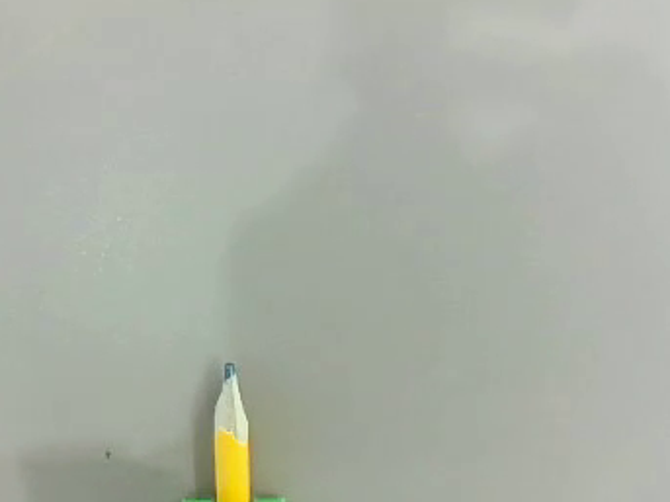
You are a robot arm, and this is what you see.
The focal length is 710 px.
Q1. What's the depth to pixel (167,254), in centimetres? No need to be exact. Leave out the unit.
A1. 14

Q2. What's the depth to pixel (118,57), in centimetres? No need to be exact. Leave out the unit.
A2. 13

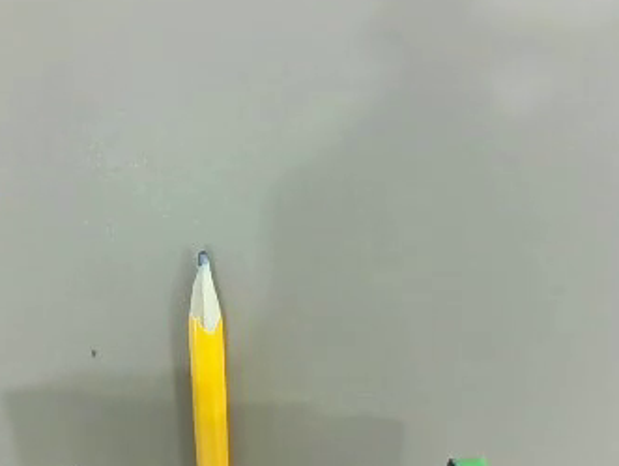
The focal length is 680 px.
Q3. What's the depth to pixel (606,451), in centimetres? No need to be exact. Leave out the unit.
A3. 17

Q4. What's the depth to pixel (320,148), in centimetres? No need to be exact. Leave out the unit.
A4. 14

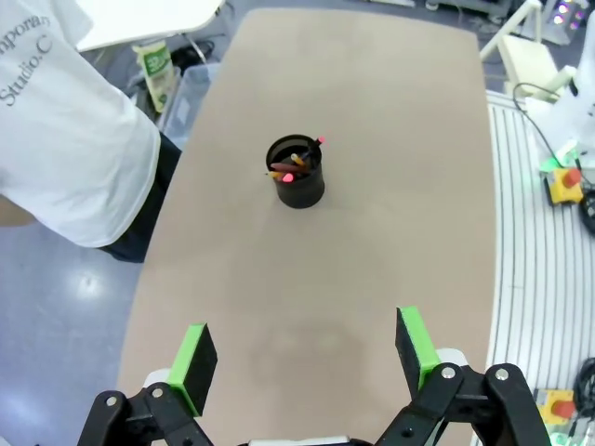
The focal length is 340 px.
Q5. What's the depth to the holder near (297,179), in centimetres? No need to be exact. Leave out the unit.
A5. 48

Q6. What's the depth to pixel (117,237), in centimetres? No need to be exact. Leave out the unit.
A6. 73

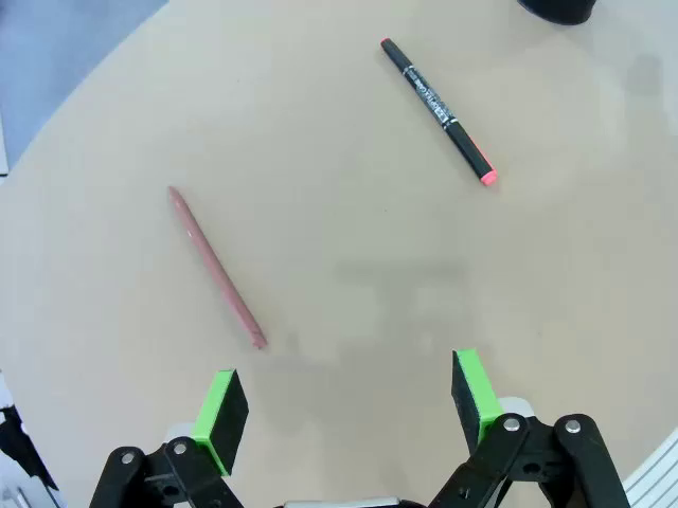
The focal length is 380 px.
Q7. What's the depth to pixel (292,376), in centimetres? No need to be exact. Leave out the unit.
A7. 25

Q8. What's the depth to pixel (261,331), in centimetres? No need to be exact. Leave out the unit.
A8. 26

